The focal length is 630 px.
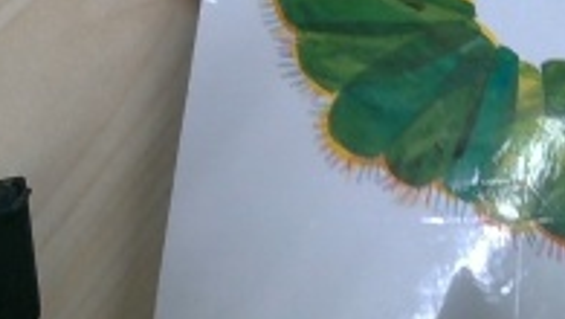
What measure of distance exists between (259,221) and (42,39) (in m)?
0.07

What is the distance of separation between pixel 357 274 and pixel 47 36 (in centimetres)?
9.3

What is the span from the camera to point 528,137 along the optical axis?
13.1 centimetres

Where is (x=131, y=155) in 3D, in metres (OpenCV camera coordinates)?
(-0.034, -0.001, 0.143)

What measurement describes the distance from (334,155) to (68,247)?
6.0cm

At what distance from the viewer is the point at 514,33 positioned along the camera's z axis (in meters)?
0.14

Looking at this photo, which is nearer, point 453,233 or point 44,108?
point 453,233

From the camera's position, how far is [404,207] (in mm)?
124

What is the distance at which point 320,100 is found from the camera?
13.1 centimetres

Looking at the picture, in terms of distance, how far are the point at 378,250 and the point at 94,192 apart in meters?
0.06

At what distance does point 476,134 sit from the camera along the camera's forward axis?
130 millimetres

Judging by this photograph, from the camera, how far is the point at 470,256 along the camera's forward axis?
0.401 ft

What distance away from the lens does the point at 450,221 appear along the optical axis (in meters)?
0.12

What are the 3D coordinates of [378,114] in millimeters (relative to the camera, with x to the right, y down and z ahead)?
(20, -9, 130)

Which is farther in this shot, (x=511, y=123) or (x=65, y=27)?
(x=65, y=27)

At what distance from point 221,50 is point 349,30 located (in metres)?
0.03

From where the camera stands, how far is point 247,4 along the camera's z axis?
0.14 meters

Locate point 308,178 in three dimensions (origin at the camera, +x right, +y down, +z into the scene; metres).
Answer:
(0.005, 0.004, 0.125)

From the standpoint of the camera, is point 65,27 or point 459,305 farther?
point 65,27

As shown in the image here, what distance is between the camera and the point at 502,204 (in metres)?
0.13
